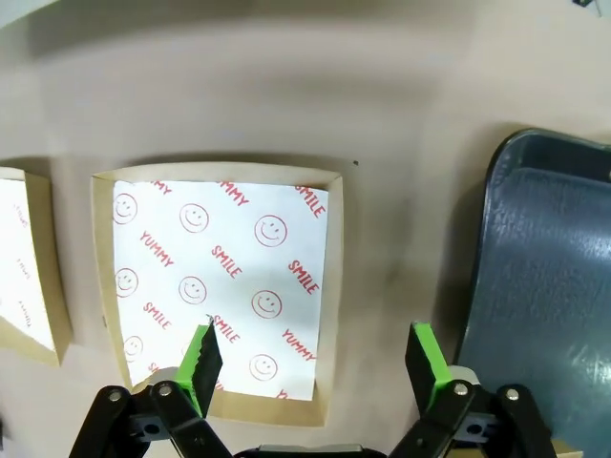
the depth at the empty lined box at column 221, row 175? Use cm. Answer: 18
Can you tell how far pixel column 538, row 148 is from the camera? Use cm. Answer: 15
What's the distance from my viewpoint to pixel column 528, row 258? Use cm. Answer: 17
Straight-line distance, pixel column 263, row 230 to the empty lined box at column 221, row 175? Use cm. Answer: 4
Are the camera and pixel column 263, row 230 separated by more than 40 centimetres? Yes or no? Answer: no
